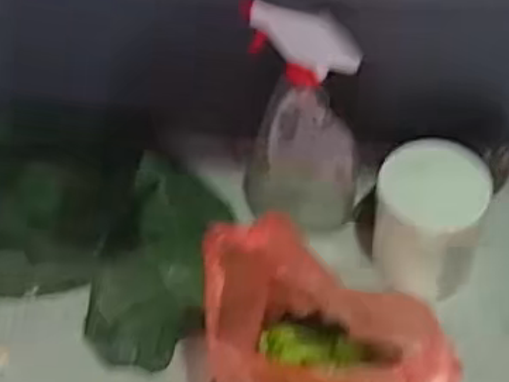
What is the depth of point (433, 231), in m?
0.623
